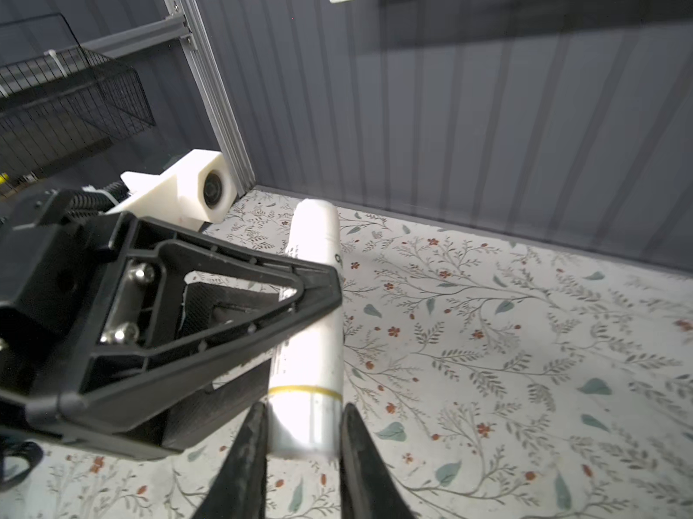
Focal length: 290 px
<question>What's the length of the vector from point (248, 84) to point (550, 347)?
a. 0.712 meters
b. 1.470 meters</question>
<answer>a</answer>
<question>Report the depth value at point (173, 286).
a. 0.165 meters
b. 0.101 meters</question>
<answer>b</answer>
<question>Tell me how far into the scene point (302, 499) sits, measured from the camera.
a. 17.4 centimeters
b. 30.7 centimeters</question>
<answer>b</answer>
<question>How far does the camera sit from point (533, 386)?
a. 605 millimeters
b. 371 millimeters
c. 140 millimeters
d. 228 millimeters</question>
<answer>b</answer>
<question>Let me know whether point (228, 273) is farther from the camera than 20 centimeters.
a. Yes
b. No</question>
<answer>b</answer>
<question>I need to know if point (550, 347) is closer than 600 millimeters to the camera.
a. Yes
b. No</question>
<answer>a</answer>
